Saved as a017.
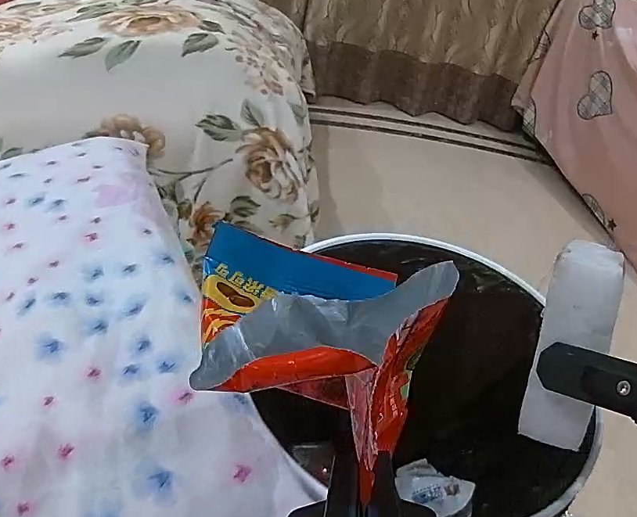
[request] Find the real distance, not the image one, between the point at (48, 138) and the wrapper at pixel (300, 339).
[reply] Estimated: 0.795 metres.
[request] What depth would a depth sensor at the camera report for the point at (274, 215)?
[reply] 0.806 metres, roughly.
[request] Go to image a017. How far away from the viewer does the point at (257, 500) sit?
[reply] 0.143 metres.
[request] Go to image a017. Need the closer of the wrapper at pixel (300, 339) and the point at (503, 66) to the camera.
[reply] The wrapper at pixel (300, 339).
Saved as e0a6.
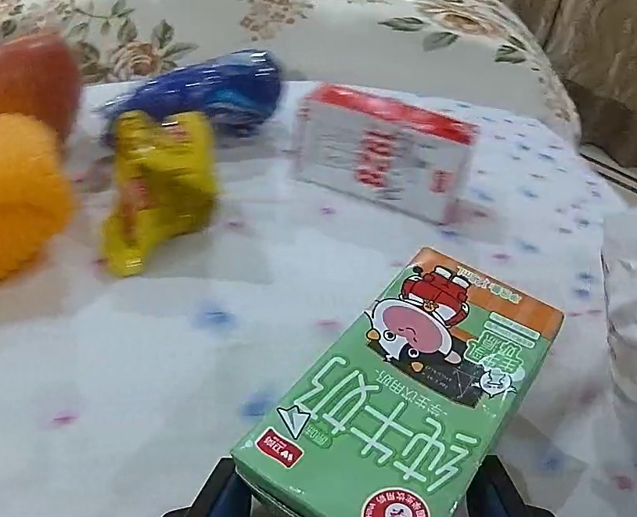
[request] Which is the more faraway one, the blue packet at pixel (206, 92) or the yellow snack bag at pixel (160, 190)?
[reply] The blue packet is the farther one.
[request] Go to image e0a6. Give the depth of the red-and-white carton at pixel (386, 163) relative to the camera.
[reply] I'd estimate 0.233 metres.
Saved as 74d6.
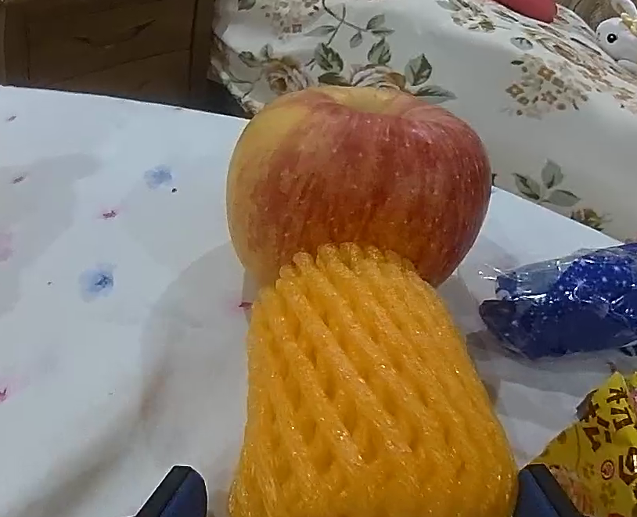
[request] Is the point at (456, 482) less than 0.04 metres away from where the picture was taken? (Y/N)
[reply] N.
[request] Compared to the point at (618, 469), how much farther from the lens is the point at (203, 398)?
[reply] Around 0.046 metres, I think.
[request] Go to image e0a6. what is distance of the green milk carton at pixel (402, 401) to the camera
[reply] About 0.102 metres.
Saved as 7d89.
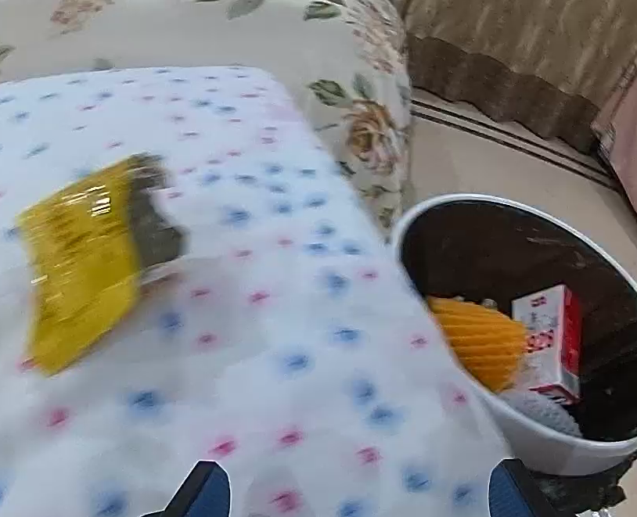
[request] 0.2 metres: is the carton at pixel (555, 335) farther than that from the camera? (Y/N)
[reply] Y.
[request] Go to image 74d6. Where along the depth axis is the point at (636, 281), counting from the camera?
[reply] That's 0.159 metres.
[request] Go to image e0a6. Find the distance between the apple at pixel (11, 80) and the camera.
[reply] Depth: 0.193 metres.
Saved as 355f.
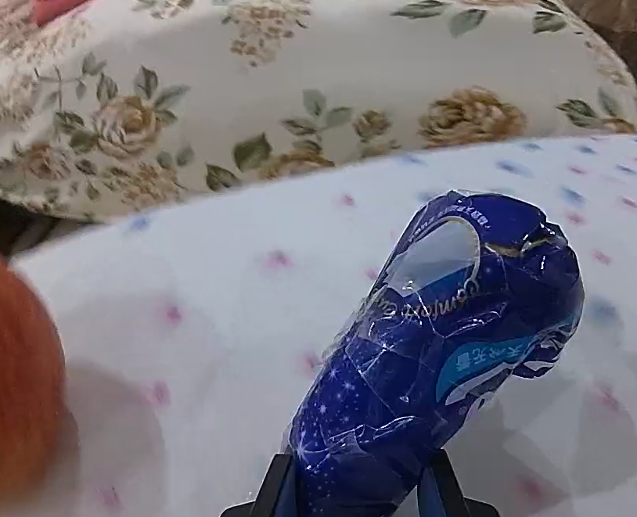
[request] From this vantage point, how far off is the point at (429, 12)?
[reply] Close to 0.672 metres.
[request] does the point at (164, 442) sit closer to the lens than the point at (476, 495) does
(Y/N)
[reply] N.
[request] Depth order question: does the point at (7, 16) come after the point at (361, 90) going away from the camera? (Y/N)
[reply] Y.
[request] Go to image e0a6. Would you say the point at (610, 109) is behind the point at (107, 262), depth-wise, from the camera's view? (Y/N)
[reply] Y.
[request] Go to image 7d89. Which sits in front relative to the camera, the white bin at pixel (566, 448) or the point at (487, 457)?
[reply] Closer: the point at (487, 457)
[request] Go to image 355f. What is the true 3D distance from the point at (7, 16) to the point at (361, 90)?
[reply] ~1.077 metres
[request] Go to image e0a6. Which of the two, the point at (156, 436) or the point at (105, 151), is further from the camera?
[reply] Farther: the point at (105, 151)
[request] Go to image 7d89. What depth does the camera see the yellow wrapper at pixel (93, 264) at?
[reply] That's 0.133 metres.
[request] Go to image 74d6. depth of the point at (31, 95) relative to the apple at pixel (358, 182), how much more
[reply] Around 0.176 metres deeper.
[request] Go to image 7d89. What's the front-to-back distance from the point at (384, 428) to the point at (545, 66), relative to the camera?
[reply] 1.606 metres farther.
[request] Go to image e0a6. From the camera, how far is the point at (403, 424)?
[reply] Around 0.098 metres.
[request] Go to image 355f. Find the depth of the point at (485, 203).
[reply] Depth: 0.104 metres.
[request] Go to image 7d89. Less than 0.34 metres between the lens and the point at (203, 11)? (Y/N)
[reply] N.
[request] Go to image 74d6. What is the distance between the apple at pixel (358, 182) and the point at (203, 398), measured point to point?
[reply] approx 0.080 metres
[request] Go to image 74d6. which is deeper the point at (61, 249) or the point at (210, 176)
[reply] The point at (210, 176) is deeper.
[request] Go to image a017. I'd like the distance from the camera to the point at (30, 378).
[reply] It's 0.166 metres away.
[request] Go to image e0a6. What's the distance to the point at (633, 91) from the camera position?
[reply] The point at (633, 91) sits about 1.605 metres away.
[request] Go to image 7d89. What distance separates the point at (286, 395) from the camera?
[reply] Approximately 0.156 metres.
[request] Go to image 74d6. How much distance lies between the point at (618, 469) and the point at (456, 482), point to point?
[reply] roughly 0.052 metres
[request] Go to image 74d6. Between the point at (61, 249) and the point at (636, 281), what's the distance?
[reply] Looks like 0.234 metres.
